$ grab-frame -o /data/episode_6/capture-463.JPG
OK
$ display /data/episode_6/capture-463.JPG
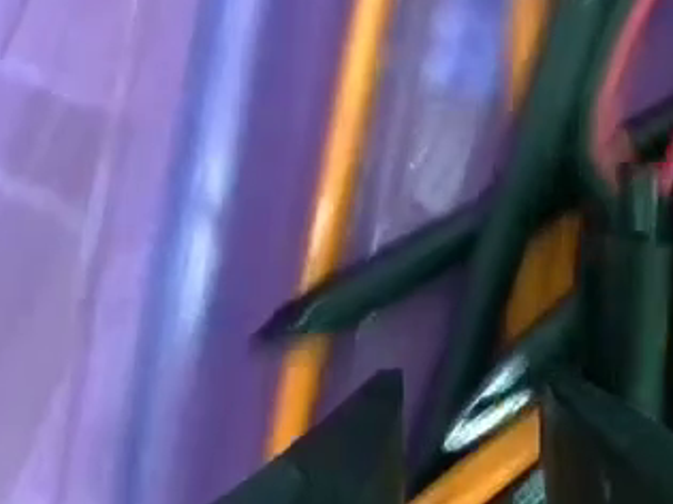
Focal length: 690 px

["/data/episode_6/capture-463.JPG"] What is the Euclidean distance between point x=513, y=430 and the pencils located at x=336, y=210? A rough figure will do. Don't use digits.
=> two inches
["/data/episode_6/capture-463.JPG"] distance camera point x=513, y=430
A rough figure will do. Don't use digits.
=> four inches
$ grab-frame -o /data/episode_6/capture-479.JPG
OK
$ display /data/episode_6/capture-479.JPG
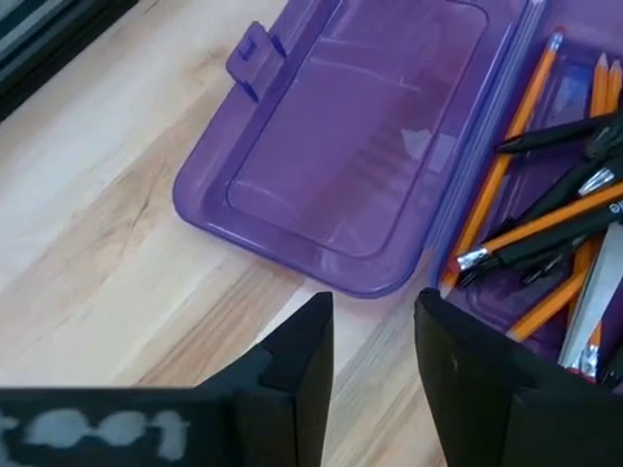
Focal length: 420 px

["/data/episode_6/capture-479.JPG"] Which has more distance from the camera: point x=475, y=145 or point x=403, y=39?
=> point x=403, y=39
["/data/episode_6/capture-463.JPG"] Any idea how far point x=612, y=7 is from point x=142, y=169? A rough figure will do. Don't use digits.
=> four inches
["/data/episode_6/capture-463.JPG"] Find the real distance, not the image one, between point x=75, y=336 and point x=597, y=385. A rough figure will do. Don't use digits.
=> four inches
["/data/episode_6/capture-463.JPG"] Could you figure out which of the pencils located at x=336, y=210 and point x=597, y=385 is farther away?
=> the pencils located at x=336, y=210
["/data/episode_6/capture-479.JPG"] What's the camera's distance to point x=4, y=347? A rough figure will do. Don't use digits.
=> nine inches
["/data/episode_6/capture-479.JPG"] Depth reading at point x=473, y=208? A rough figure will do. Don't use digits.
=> nine inches
